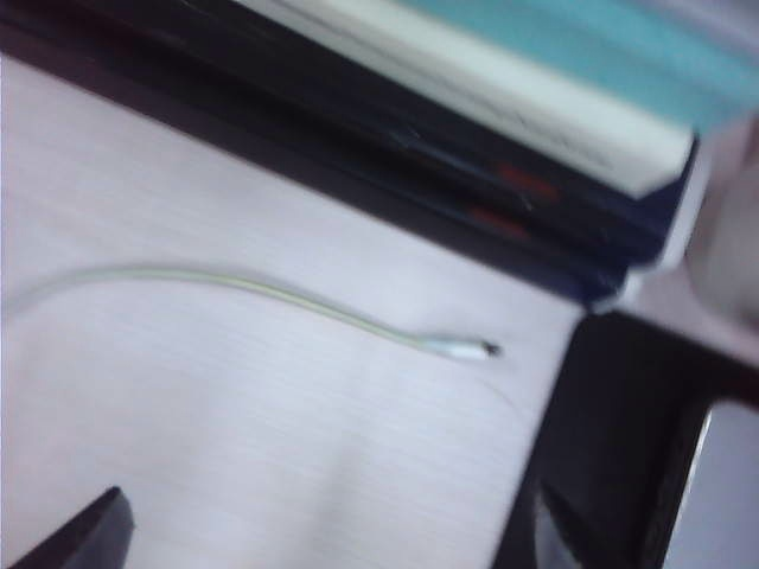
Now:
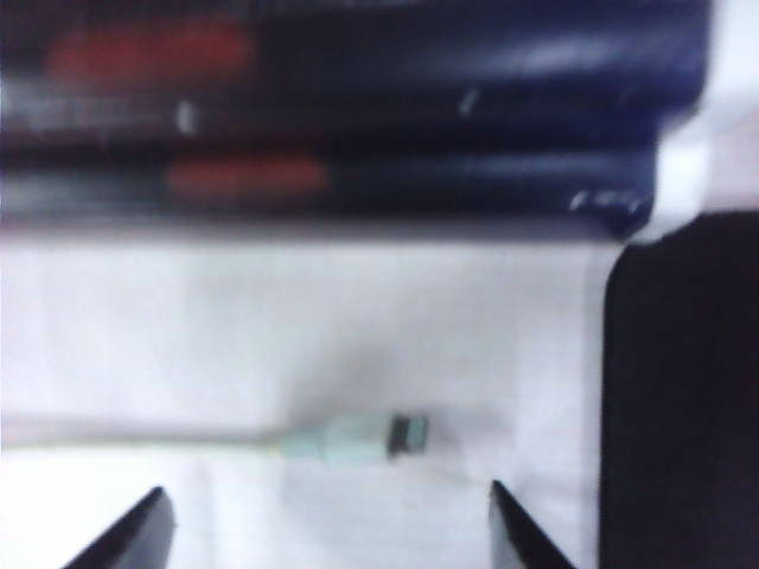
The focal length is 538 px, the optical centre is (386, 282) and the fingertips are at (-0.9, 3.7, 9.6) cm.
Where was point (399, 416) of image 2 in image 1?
[483, 345]
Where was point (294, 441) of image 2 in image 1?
[427, 342]
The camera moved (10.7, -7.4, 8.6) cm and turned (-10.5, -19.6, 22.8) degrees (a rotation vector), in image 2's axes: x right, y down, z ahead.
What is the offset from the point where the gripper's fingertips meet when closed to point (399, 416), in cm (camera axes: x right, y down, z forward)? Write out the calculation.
Same point in image 1: (483, 345)
Lens distortion: small
Without the rotation = (483, 345) rotated by (10.5, 19.6, -22.8) degrees = (689, 161)
Disparity in x = 689 - 399 = 290 px
Pixels from centre = 689 - 386 = 303 px
Depth = (focal length × move right - pixels from centre × move ahead) / disparity = (538 × 10.7 - 303 × 8.6) / 290 = (5756.6 - 2605.8) / 290 = 3150.8 / 290 = 10.9 cm
Right of the camera = (x - centre x) × depth / focal length = (399 - 386) × 10.9 / 538 = 0.3 cm
Down from the camera = (y - centre y) × depth / focal length = (416 - 282) × 10.9 / 538 = 2.7 cm
From the fingertips = (right, down, depth) - fingertips = (0.3, 2.7, 10.9) - (-0.9, 3.7, 9.6) = (1.2, -1.0, 1.3) cm
Would closing now pinch that exact spot? no
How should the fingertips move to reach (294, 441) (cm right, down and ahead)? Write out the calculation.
Same point in image 1: (427, 342)
Lens distortion: small
Without the rotation = (427, 342) rotated by (10.5, 19.6, -22.8) degrees = (623, 184)
Disparity in x = 623 - 294 = 329 px
Pixels from centre = 623 - 386 = 237 px
Depth = (focal length × move right - pixels from centre × move ahead) / disparity = (538 × 10.7 - 237 × 8.6) / 329 = (5756.6 - 2038.2) / 329 = 3718.4 / 329 = 11.3 cm
Right of the camera = (x - centre x) × depth / focal length = (294 - 386) × 11.3 / 538 = -1.9 cm
Down from the camera = (y - centre y) × depth / focal length = (441 - 282) × 11.3 / 538 = 3.3 cm
From the fingertips = (right, down, depth) - fingertips = (-1.9, 3.3, 11.3) - (-0.9, 3.7, 9.6) = (-1.0, -0.4, 1.7) cm
Would closing now pinch that exact spot? no
